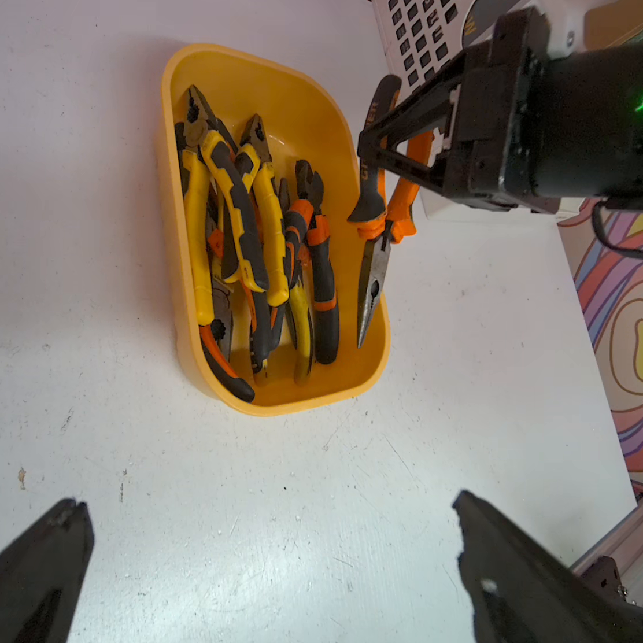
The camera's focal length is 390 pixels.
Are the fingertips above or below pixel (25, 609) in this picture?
above
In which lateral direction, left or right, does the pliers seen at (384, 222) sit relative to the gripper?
right
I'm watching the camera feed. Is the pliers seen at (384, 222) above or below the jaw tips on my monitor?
above
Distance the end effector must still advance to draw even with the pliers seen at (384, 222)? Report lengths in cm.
20.2
